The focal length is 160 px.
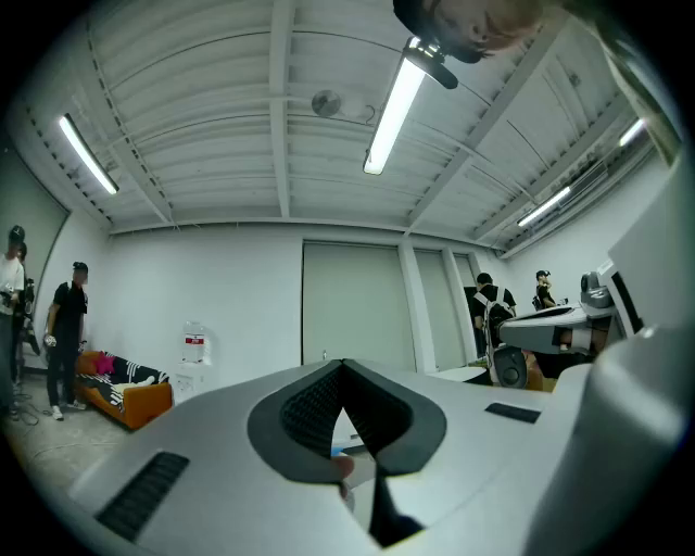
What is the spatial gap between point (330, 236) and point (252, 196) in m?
1.17

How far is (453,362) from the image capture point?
212.3cm

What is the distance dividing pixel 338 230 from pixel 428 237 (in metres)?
1.67

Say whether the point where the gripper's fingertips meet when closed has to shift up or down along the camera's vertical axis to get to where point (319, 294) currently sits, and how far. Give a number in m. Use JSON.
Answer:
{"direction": "down", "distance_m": 0.141}

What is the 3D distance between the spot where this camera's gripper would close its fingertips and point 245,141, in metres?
1.95

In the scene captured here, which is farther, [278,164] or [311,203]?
[311,203]

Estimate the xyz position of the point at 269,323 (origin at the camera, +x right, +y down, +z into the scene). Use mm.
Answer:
(-825, 483, 1697)

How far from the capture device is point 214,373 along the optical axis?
1.34 metres

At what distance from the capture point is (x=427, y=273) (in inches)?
103.08

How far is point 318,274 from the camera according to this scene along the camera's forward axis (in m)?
2.16

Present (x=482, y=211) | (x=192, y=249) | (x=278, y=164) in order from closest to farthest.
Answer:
1. (x=278, y=164)
2. (x=192, y=249)
3. (x=482, y=211)

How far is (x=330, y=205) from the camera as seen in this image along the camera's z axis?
2.10m

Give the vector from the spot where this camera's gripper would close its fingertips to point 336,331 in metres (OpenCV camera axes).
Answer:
(-0.107, 0.583, 1.829)

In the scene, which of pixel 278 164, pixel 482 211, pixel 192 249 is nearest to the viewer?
pixel 278 164

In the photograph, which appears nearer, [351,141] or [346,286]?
[351,141]

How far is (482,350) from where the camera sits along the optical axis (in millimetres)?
2386

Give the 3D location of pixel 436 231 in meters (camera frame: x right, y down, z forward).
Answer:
(1.596, -0.834, 2.576)

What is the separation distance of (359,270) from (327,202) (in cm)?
104.2

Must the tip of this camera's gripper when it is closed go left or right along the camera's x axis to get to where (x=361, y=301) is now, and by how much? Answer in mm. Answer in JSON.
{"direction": "right", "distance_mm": 216}

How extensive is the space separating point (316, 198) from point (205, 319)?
1.98m

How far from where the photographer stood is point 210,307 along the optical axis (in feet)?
5.14

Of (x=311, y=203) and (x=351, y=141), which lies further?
(x=311, y=203)

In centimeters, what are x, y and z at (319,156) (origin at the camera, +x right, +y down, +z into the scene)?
(-25.1, -126.2, 144.3)

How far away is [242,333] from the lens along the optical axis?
1574 millimetres

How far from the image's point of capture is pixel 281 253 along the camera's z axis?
2.03 meters

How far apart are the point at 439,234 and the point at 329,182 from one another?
2051 millimetres

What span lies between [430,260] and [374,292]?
1.36 metres
